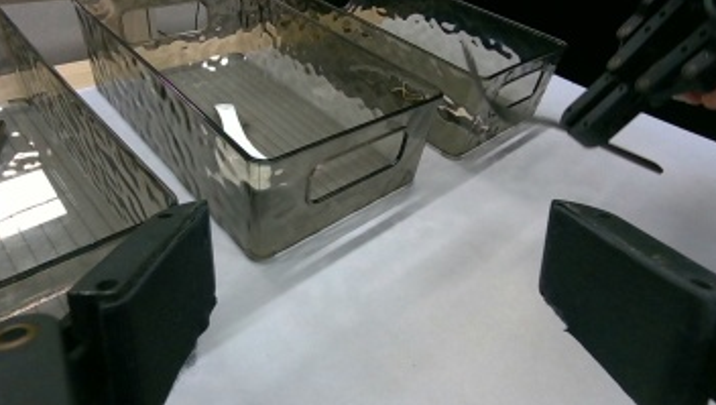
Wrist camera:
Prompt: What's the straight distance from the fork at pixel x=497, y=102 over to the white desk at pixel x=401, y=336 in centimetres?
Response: 22.3 cm

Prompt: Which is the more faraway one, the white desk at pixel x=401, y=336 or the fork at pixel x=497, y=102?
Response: the fork

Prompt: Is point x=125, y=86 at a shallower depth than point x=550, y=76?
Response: yes

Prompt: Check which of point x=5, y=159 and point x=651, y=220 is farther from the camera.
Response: point x=651, y=220

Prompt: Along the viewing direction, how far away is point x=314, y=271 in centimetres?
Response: 26.6 cm

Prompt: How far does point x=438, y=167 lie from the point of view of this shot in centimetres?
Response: 36.7 cm

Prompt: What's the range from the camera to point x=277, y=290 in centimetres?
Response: 25.2 cm

